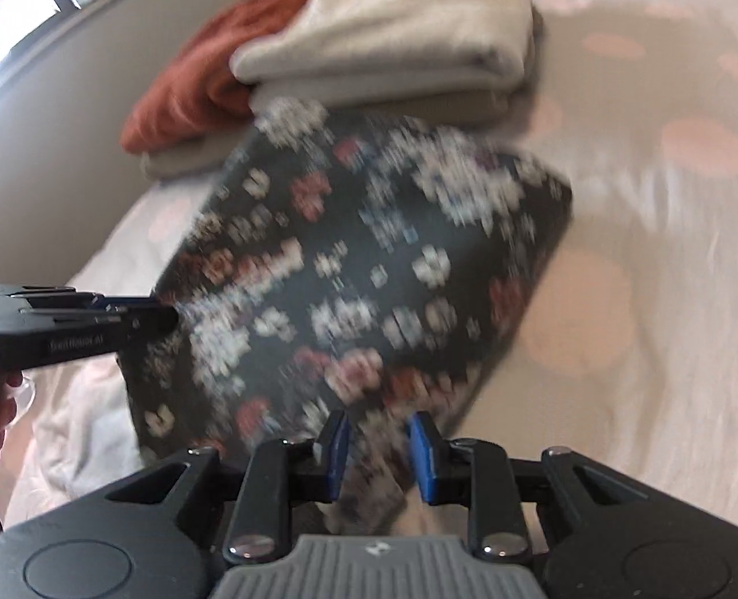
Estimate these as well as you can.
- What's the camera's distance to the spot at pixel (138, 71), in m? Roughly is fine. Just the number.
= 1.01
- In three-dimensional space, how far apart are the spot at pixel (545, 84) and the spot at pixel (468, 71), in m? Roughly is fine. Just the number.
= 0.11
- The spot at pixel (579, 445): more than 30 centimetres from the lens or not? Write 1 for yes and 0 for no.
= 0
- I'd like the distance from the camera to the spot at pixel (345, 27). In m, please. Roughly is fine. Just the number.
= 0.29
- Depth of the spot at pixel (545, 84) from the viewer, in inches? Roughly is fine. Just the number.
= 13
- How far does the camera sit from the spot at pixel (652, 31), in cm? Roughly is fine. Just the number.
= 34
